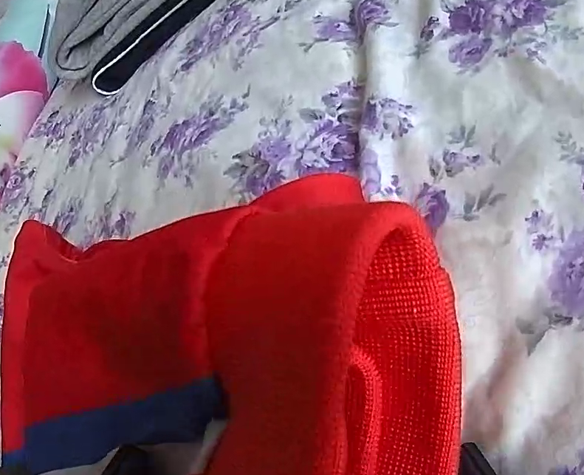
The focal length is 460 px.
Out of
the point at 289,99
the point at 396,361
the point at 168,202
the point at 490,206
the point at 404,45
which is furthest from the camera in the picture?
the point at 168,202

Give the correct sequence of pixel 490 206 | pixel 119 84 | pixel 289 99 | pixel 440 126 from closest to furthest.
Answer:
pixel 490 206
pixel 440 126
pixel 289 99
pixel 119 84

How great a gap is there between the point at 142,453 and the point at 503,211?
0.113m

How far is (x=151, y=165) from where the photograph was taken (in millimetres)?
242

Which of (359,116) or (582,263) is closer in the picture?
(582,263)

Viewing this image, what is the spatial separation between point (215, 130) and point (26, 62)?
447 millimetres

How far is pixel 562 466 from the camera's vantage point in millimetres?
78

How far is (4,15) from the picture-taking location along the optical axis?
0.555 metres

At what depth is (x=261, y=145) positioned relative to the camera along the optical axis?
0.185 metres

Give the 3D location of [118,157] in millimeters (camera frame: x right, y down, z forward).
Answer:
(-115, -57, 288)

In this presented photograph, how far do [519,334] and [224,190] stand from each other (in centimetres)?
12.9

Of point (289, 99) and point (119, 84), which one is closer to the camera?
point (289, 99)

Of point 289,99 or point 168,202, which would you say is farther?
point 168,202

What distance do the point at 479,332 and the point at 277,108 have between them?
0.418 ft

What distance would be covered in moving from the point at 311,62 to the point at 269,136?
4.1 cm

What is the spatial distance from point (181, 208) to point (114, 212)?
7.5cm

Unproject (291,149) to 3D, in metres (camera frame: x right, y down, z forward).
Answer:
(0.000, -0.034, 0.174)

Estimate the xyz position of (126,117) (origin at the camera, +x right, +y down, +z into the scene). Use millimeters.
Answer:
(-120, -92, 313)

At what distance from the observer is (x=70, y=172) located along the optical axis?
0.354m

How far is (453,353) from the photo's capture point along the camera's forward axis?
84 millimetres

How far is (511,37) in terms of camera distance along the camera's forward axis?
136 mm

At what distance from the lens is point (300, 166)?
0.168 meters

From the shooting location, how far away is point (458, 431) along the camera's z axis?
81 millimetres
